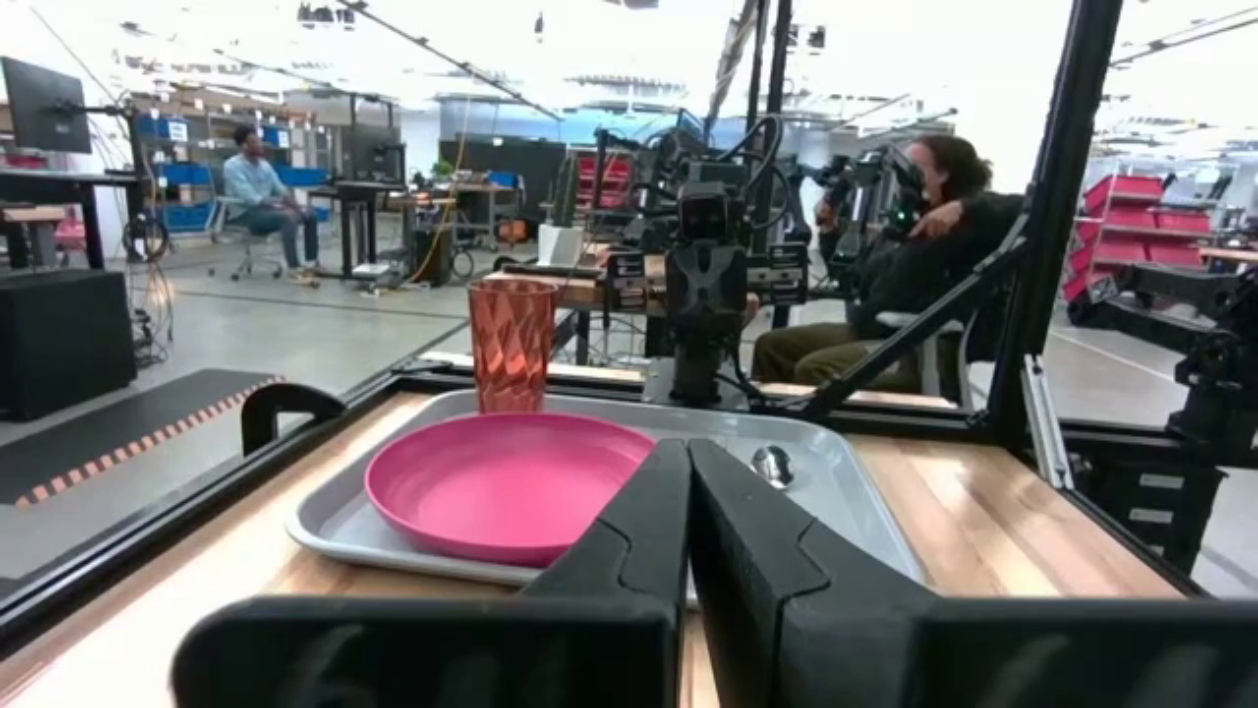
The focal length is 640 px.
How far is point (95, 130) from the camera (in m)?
3.648
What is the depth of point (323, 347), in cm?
397.4
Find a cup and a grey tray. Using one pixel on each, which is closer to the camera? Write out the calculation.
Cup: at (508, 303), depth ≈ 61.8 cm
Grey tray: at (339, 518), depth ≈ 48.8 cm
Compare the depths: 48.8 < 61.8
Closer: grey tray
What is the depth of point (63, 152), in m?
3.405
